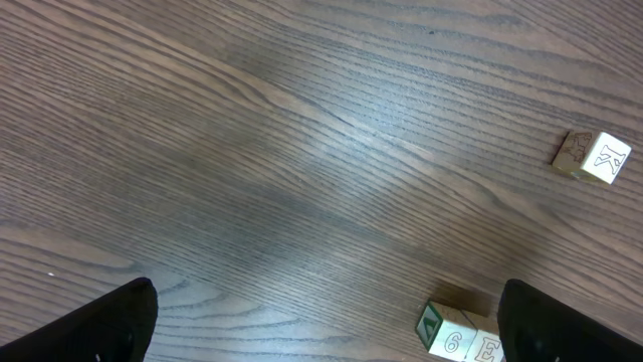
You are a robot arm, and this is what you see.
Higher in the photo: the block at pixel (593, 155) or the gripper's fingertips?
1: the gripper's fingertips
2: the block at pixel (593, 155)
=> 2
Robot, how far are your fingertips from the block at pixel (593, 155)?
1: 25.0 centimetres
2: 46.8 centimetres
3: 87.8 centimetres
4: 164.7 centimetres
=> 1
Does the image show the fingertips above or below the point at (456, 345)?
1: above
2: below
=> 1
